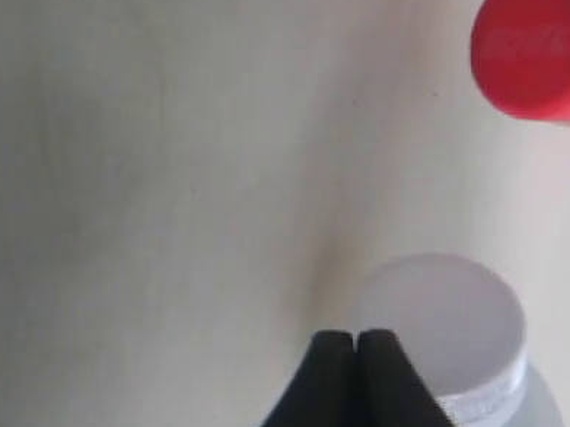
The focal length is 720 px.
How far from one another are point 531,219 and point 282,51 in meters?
0.14

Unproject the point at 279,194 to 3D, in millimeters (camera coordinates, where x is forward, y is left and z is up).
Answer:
(159, 1, 4)

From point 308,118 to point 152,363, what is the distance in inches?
2.42

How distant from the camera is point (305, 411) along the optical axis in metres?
0.09

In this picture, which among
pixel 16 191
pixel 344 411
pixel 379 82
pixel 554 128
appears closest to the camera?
pixel 344 411

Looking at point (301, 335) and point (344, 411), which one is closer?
point (344, 411)

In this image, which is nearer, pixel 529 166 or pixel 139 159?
pixel 139 159

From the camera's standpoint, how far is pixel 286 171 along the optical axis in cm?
15.7

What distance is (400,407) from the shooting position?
0.09m

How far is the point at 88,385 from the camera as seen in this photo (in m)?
0.15

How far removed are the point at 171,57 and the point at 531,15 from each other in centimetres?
6.7

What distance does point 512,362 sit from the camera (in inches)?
5.62

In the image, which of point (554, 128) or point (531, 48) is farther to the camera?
point (554, 128)

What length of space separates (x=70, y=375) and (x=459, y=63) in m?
0.12

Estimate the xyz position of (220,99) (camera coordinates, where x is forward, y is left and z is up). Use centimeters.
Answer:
(13.7, 1.2, 2.2)

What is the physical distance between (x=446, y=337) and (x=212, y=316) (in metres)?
0.05

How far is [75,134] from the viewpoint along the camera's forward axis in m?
0.12

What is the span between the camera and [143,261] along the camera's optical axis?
0.14m

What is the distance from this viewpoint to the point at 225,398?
0.589 feet

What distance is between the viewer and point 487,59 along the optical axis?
0.457 ft

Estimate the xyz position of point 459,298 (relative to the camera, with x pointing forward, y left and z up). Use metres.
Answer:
(0.156, -0.038, -0.019)

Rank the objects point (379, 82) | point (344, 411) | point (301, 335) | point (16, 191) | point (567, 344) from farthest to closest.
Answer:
point (567, 344) > point (301, 335) > point (379, 82) > point (16, 191) > point (344, 411)

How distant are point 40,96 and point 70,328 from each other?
0.153 ft
